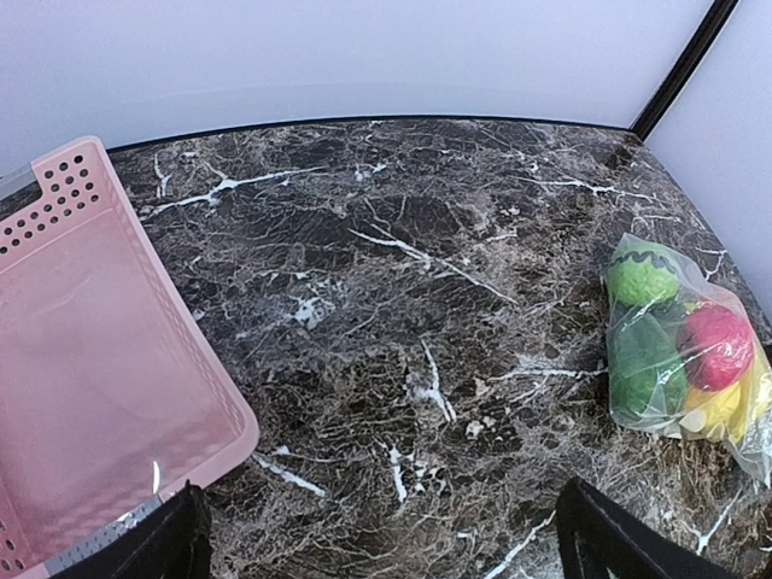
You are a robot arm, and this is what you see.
From which side should air be blown at the green ball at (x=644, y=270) to move it away from the photo's middle, right or left?
Options: left | right
left
Where would you grab the bag at (x=690, y=374), its right or left side, to pull it out toward the nearest side edge of the image?
Options: right | left
right
If a printed copy of the photo were rotated by 180 degrees twice, where would the green ball be, right or left?
Options: left | right
right
